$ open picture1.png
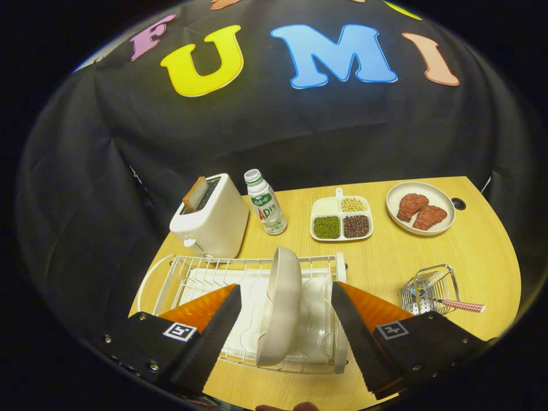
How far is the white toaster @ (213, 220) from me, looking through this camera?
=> 395mm
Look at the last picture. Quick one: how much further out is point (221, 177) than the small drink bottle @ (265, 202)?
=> 82mm
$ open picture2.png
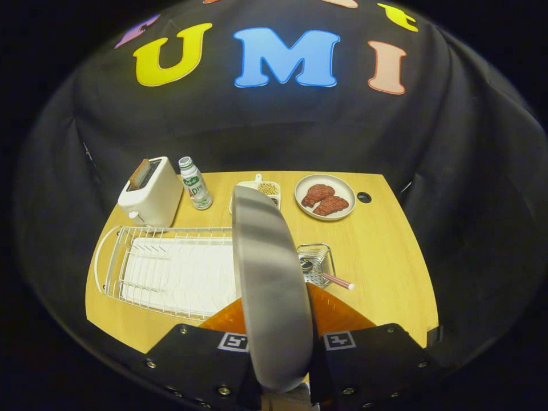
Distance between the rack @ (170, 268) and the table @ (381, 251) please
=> 587mm
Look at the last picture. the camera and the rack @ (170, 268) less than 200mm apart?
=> no
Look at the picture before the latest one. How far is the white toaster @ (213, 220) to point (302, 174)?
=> 388mm
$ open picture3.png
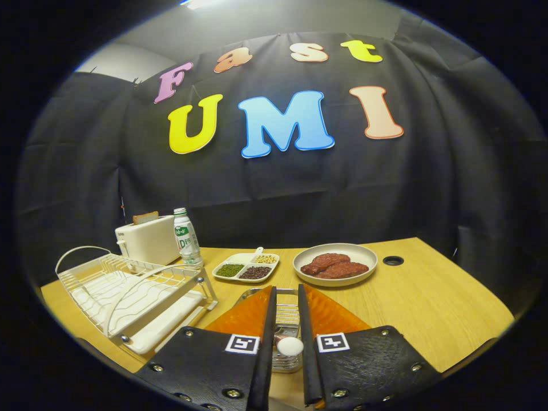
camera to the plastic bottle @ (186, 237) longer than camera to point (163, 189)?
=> no
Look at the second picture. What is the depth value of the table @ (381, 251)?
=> 457mm
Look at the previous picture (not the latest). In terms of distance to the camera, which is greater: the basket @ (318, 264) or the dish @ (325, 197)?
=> the dish
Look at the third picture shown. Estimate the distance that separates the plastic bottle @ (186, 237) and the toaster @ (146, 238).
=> 132mm
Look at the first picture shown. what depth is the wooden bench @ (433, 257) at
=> 287mm
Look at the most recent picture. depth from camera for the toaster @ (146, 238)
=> 438mm
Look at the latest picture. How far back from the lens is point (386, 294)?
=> 261mm
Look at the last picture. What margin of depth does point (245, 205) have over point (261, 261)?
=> 218mm
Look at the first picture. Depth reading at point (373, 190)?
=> 532mm
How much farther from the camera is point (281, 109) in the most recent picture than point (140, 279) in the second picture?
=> 262mm
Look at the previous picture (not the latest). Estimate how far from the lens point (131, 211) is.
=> 411mm
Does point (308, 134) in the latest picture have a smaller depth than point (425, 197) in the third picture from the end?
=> no
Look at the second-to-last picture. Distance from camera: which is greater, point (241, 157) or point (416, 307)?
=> point (241, 157)
